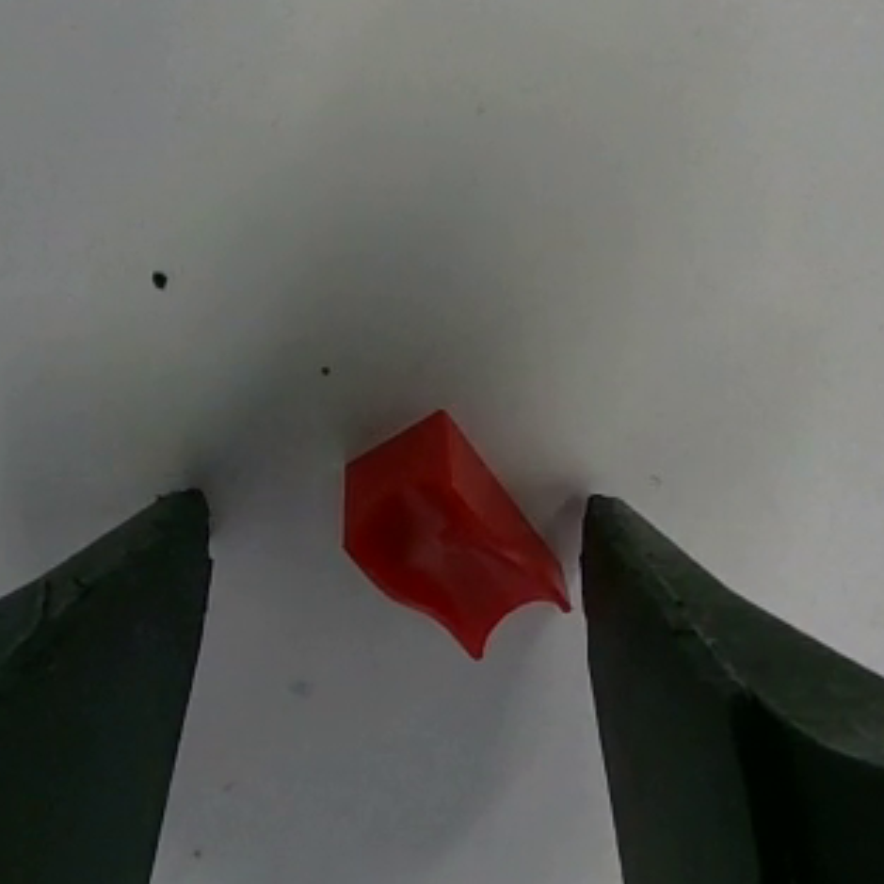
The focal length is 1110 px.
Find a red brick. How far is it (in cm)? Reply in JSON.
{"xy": [447, 529], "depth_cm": 13.5}
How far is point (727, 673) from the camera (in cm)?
8.6
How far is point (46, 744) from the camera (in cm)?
9.1
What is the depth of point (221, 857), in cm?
18.0
